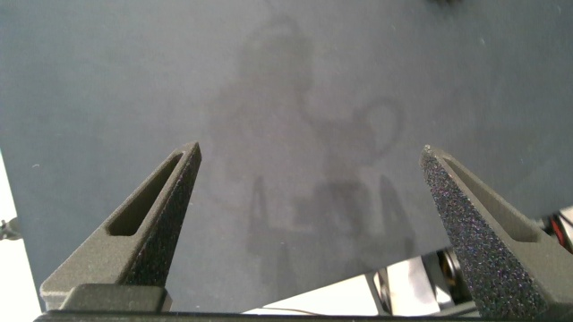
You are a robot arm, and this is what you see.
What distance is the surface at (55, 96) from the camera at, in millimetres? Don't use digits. Two hundred seventy-three millimetres
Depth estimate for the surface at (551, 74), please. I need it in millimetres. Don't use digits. Two hundred twenty-one millimetres
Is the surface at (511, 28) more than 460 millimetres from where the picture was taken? No
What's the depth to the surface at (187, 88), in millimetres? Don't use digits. Two hundred fifty-eight millimetres
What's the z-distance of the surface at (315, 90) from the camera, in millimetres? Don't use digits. Two hundred forty-three millimetres
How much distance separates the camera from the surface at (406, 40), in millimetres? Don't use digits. Two hundred thirty-five millimetres
